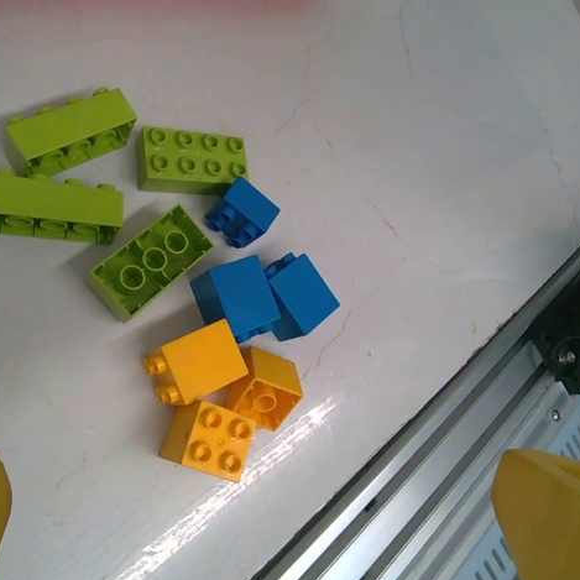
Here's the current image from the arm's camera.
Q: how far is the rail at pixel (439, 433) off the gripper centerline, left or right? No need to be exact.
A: 14 cm right.
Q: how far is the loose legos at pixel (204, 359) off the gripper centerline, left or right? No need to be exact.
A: 2 cm left.
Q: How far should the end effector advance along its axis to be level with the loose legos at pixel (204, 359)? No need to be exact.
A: 14 cm.
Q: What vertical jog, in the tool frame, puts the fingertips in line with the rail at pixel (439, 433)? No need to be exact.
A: 17 cm down.
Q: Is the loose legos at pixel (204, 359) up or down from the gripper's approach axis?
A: Down.
